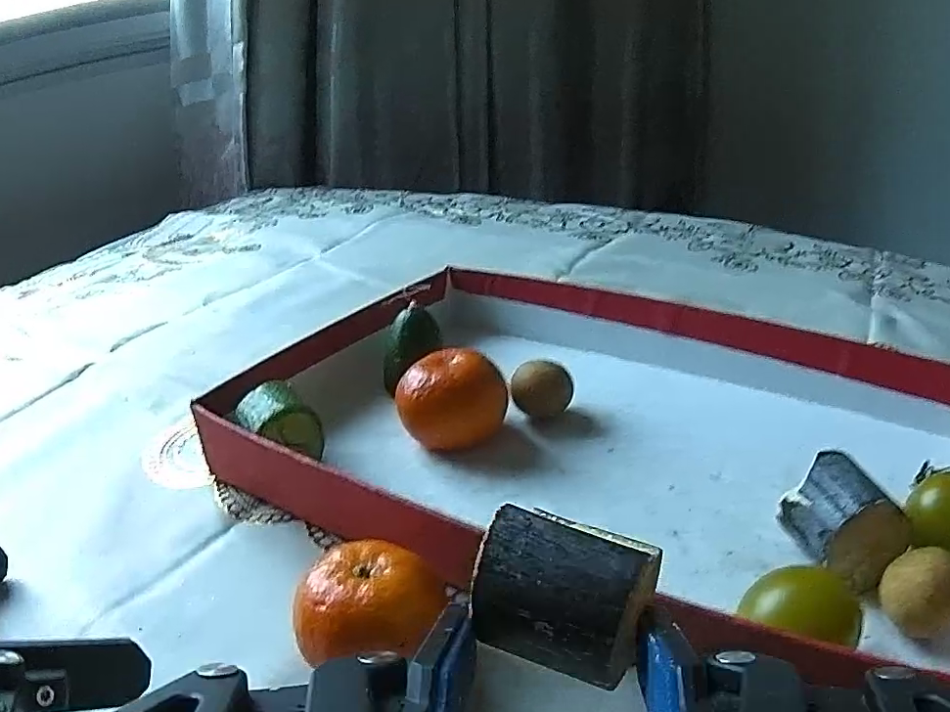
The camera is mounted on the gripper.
Sliding the longan away from the loose orange at (367, 601)? Push it left or right, as the camera sees it? -> Right.
If we cropped this photo down to only its right half, would the longan still be in it? -> Yes.
If the loose orange at (367, 601) were knocked directly away from the small brown fruit at (540, 389), would it slide toward the right or left edge of the picture? -> Left.
If a sensor reports each object's distance from the lens in meters, which reading would be lower, the longan or the small brown fruit at (540, 389)? -> The longan.
With only the camera's flash lighting them and equally reflective surfaces, which should I tell someone will look brighter, the small brown fruit at (540, 389) or the loose orange at (367, 601)? -> The loose orange.
Suppose the image is mirrored top-to-bottom; is the loose orange at (367, 601) then positioned higher in it than the small brown fruit at (540, 389)? -> Yes.
